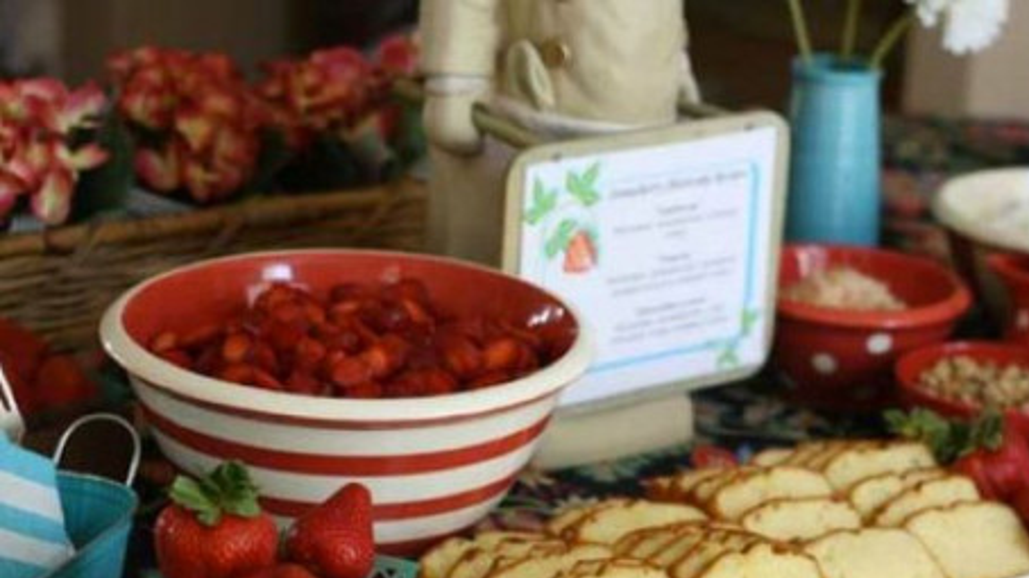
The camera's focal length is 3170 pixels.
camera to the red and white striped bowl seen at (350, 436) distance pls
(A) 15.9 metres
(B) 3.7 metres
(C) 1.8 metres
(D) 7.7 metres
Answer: (C) 1.8 metres
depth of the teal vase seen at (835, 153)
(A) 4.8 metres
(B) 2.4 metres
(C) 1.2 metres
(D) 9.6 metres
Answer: (B) 2.4 metres
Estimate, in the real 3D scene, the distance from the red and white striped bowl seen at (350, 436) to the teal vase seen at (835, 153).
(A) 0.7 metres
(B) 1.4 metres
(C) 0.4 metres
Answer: (A) 0.7 metres
